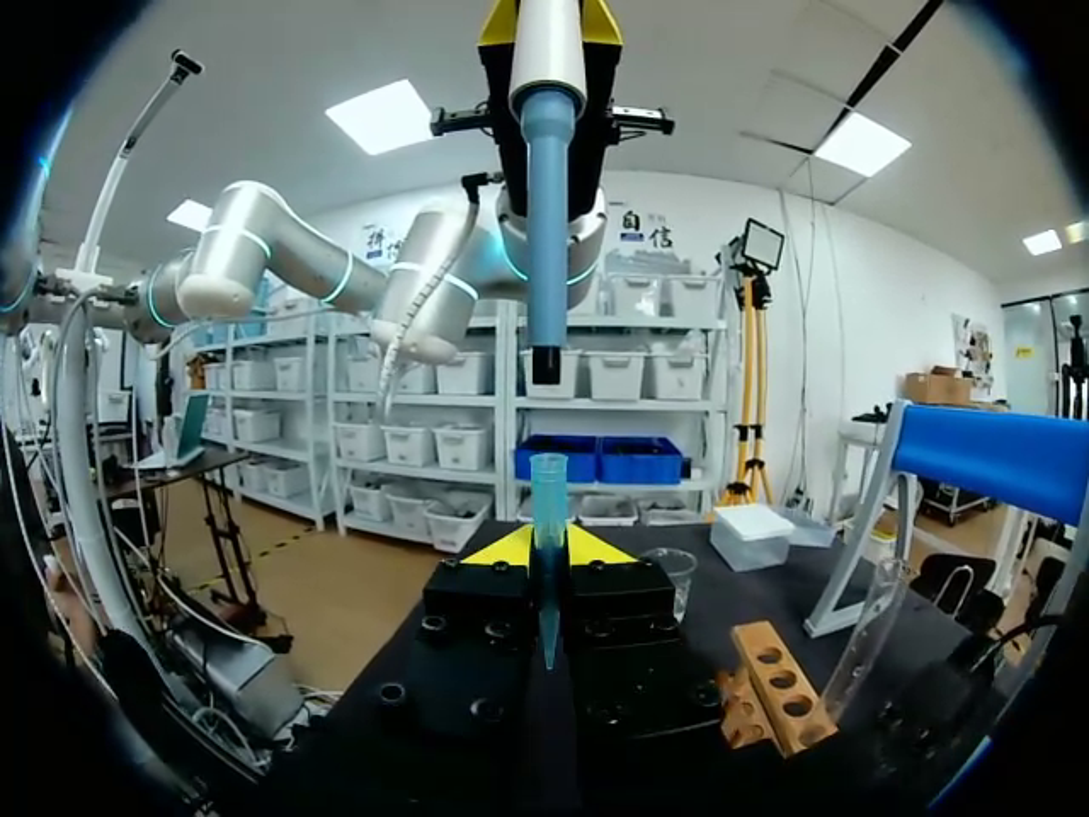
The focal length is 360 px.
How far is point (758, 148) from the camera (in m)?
1.681
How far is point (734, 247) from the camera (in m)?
1.566
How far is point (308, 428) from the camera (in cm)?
196.3
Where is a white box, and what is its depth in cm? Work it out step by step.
Location: (463, 446)
Endpoints: (463, 424), (463, 468)
Apparent size = 468 − 424 = 44 px
True size ≈ 24.8 cm
Distance from the camera = focal length × true size ÷ apparent size = 360 × 24.8 ÷ 44 = 202.9 cm
